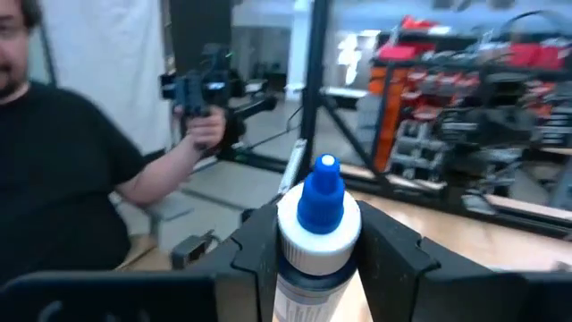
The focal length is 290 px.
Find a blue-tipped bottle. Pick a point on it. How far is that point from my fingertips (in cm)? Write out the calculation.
Where the fingertips would meet: pixel (315, 211), depth ~ 10.9 cm
Blue-tipped bottle: pixel (319, 223), depth ~ 8.2 cm
Ahead = object depth - fingertip depth = 8.2 - 10.9 = -2.7 cm
Right of the fingertips ~ -0.1 cm
Down from the fingertips ~ -0.1 cm
Total distance = sqrt(ahead**2 + right**2 + down**2) = sqrt((-2.7)**2 + (-0.1)**2 + (-0.1)**2) = 2.7 cm
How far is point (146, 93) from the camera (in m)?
2.352
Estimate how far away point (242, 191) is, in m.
2.527
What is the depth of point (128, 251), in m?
0.722
